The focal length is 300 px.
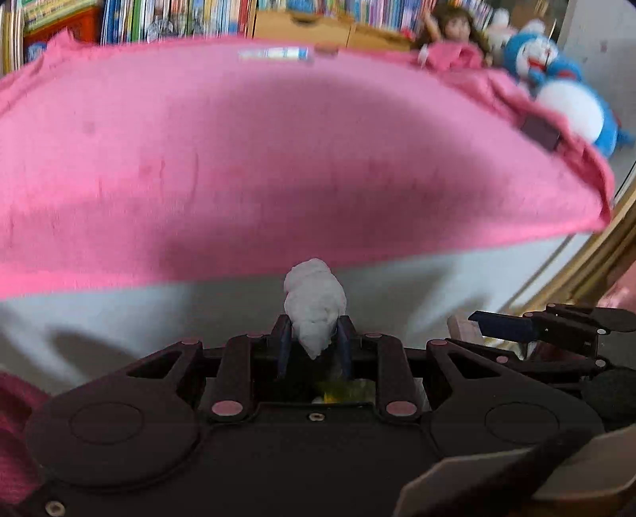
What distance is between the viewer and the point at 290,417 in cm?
5.9

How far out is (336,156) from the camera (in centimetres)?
17.8

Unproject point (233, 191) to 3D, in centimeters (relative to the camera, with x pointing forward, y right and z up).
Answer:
(16.4, -4.7, 3.5)

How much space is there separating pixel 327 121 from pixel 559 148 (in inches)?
16.30

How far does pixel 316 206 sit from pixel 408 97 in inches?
10.97

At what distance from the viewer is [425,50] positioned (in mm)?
564

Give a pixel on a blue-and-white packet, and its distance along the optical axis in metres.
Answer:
[274, 54], 0.412 metres

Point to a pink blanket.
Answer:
(239,159)

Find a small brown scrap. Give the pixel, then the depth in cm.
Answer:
(326, 50), 49.0 cm

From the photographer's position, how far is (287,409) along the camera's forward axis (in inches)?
2.47

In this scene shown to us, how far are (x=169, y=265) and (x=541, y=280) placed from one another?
0.690 metres

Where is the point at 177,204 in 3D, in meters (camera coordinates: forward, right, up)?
(0.158, -0.080, 0.028)

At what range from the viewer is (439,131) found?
265 millimetres

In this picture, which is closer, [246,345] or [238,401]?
[238,401]

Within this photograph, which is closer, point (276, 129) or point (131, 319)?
point (276, 129)

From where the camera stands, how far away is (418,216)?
211 millimetres

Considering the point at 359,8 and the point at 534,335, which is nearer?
the point at 534,335

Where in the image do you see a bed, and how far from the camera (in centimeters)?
(398, 286), 36.7 centimeters

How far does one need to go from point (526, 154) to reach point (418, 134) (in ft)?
0.665

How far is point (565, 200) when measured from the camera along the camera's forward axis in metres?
0.255

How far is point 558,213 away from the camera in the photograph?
0.264 metres
